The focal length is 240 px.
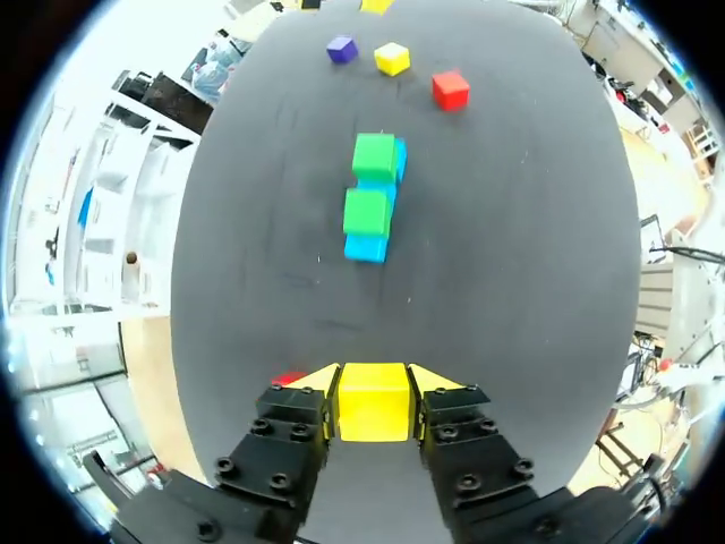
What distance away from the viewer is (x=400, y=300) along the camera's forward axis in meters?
0.215

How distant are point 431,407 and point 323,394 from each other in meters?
0.038

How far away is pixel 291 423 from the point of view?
6.2 cm

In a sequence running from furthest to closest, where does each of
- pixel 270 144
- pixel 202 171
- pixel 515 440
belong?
pixel 202 171 → pixel 270 144 → pixel 515 440

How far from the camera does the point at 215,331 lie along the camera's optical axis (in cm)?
26.1

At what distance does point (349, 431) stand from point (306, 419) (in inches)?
1.33

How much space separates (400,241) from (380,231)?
59 mm

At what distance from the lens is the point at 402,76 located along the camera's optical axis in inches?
8.52

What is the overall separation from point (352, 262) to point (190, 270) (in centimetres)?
25.3

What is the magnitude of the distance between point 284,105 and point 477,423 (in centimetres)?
37.3

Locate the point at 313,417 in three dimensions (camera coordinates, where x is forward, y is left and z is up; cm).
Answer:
(6.5, 1.9, -4.5)

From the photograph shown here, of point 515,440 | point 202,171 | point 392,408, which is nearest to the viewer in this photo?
point 392,408

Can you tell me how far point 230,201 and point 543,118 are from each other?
406 mm

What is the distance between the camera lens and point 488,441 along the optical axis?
5.1 cm

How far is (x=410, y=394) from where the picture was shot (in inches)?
3.50

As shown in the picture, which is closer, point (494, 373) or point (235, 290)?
point (494, 373)

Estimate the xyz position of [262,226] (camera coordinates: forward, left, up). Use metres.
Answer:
(0.247, 0.127, 0.058)

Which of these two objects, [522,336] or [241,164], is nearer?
[522,336]

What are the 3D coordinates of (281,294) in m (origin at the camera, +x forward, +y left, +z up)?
(0.240, 0.098, -0.018)

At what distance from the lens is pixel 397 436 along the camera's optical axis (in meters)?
0.088

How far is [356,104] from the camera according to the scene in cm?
22.7

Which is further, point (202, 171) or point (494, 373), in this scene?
point (202, 171)

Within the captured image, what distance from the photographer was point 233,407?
25.5 cm
